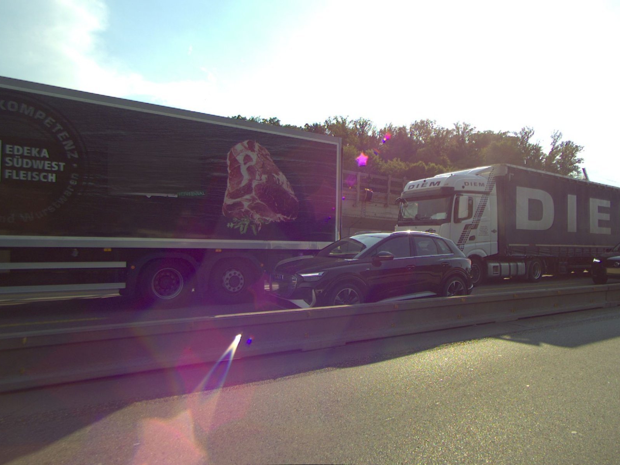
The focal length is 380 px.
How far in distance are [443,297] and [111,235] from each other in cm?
594

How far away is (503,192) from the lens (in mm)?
13191

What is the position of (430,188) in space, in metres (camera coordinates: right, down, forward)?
(3.96, -1.39, 12.50)

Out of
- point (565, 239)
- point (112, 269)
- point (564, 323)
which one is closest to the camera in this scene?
point (564, 323)

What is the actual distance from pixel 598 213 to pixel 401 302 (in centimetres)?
1630

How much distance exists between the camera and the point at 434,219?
12.1 m

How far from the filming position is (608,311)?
778cm

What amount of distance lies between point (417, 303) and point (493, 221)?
8425mm

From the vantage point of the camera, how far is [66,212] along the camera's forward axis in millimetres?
6729

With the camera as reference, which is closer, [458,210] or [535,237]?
[458,210]

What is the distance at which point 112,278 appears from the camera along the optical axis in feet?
28.5

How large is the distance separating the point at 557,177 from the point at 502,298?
1061 cm

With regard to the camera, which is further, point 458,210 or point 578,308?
point 458,210

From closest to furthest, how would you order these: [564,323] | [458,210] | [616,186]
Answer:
[564,323] < [458,210] < [616,186]

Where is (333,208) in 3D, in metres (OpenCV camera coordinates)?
(0.56, -0.55, 9.01)

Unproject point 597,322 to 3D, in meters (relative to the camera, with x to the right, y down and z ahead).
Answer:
(5.11, 1.54, 6.71)

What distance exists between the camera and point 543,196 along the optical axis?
14.6 m

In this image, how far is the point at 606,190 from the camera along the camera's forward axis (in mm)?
17593

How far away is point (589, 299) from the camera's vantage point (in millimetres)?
8706

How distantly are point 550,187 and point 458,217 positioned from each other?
18.7 ft

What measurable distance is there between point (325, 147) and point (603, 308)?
7.00 metres

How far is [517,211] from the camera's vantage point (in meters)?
13.7

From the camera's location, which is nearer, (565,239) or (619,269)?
(619,269)
